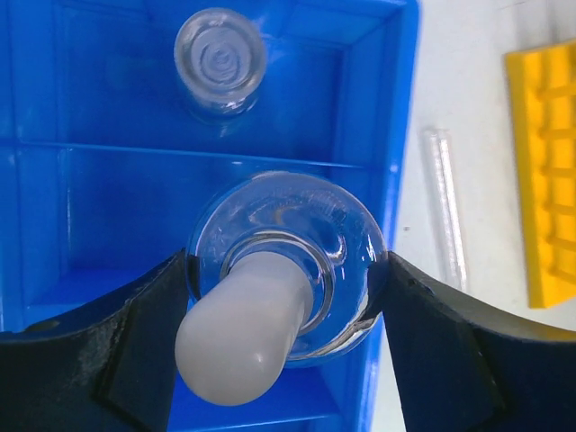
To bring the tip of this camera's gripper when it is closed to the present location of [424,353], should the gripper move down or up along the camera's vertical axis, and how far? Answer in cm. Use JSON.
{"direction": "down", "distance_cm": 1.9}

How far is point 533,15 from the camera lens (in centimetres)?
28.8

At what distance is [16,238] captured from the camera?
0.532 ft

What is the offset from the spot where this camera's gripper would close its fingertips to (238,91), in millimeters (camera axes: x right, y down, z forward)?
(-21, -75, 7)

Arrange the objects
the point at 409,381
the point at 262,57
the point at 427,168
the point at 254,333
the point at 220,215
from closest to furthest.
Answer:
the point at 254,333 < the point at 409,381 < the point at 220,215 < the point at 262,57 < the point at 427,168

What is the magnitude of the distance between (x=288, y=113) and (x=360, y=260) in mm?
154

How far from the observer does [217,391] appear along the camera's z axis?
0.081 m

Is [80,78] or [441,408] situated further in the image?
[80,78]

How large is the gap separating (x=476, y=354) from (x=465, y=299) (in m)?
0.026

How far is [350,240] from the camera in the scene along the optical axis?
0.418 feet

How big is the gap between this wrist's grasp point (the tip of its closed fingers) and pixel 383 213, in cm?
7.0

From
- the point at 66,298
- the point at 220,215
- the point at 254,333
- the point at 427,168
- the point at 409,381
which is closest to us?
the point at 254,333

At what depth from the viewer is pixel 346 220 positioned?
0.420 feet

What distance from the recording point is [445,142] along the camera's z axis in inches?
11.35

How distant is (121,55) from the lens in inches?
8.52

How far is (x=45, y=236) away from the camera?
19.4 centimetres

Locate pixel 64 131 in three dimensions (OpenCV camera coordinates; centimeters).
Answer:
(-14.0, -5.4, 21.5)

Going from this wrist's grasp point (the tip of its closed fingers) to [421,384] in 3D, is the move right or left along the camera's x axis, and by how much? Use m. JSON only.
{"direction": "right", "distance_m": 0.039}

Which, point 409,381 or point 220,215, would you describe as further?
point 220,215

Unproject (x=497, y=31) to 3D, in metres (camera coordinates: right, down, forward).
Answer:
(0.167, -0.152, 0.283)

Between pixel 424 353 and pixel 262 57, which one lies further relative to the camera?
pixel 262 57

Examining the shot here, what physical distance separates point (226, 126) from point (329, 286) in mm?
157

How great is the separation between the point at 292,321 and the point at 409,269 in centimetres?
4.7

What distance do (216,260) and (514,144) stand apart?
0.295 metres

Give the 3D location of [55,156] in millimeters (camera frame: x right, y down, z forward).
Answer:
(-137, -37, 203)

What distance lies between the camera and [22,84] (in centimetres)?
16.2

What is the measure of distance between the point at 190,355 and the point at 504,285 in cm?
33.8
